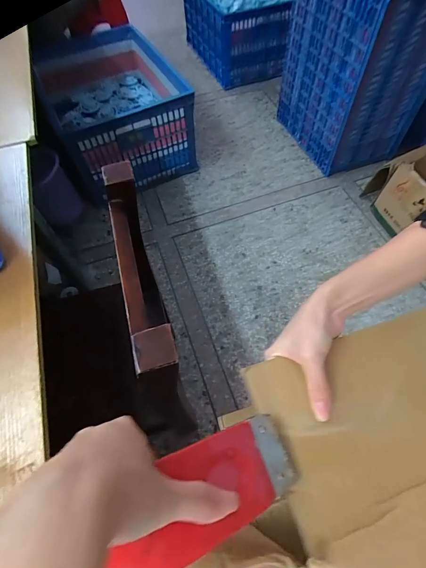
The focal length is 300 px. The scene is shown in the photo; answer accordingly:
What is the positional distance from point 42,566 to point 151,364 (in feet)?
0.948

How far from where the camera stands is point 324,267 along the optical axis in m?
1.376

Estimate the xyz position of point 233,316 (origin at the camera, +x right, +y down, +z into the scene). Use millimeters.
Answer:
(85, 136, 1266)

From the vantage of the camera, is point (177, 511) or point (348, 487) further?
point (348, 487)

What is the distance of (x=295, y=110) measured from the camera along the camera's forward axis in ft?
5.670

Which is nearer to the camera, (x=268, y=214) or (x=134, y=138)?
(x=134, y=138)

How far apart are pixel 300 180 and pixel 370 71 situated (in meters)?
0.544

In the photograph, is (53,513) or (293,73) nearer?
(53,513)

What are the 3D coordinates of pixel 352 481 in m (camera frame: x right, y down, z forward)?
(0.121, 0.171, 0.264)

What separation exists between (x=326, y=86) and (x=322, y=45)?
169 mm

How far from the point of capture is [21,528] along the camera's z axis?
0.096 m

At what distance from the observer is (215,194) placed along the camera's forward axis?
5.252 ft

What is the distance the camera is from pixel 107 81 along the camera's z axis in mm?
1761

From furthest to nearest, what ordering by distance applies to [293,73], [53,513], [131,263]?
[293,73] > [131,263] > [53,513]

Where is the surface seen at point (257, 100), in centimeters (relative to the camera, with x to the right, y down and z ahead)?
(30.0, -124.1, 205.6)

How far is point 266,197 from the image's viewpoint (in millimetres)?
1618

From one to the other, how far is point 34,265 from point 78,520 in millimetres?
487

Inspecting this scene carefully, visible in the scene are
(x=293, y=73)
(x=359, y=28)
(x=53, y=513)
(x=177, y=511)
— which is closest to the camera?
(x=53, y=513)

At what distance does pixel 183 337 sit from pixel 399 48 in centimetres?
145.6

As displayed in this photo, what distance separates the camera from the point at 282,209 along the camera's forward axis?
5.179 feet

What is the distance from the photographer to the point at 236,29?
1828 mm

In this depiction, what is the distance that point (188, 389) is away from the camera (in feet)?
3.638

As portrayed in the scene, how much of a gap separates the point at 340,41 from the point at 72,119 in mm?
1339
